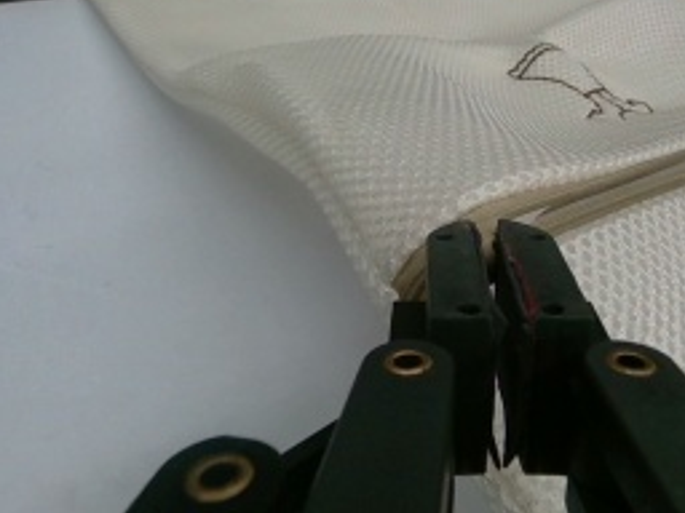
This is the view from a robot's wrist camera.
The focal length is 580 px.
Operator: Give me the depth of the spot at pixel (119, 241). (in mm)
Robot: 260mm or so.
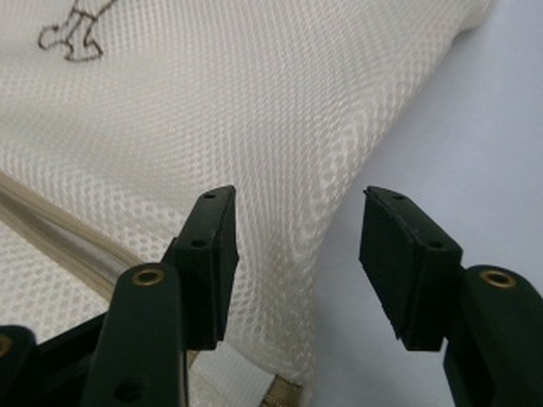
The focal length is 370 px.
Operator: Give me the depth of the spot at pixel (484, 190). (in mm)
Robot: 155mm or so.
